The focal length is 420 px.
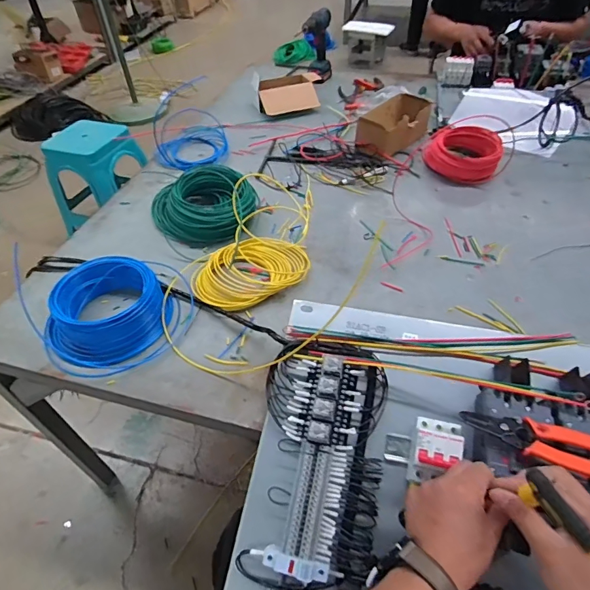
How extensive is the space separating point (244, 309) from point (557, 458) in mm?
507

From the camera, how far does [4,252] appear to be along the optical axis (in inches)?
72.72

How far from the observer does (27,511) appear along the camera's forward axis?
1103 mm

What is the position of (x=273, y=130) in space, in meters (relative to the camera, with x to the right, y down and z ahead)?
(-0.062, -0.480, 1.227)

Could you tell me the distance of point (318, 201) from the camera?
1011mm

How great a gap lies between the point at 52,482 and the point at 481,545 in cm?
116.3

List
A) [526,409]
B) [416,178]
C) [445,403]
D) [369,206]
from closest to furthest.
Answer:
1. [526,409]
2. [445,403]
3. [369,206]
4. [416,178]

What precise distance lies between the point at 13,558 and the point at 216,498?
50.4 cm

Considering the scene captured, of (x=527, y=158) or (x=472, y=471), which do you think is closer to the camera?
(x=472, y=471)

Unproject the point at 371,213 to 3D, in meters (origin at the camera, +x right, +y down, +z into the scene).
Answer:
(0.174, -0.184, 0.952)

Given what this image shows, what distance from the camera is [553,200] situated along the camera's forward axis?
97.4 cm

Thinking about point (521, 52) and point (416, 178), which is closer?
point (416, 178)

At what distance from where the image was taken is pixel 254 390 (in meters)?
0.650

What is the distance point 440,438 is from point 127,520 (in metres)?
0.941

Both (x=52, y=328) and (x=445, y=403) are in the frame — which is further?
(x=52, y=328)

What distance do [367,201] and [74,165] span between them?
1279mm

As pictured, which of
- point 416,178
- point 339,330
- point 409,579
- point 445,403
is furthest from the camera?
point 416,178

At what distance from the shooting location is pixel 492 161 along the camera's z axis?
3.290 ft

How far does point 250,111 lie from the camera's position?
1350mm

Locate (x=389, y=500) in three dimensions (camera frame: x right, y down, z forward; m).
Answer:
(0.120, 0.261, 0.533)

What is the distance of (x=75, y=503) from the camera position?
1.114m

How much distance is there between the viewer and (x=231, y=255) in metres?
0.800

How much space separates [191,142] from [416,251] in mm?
711
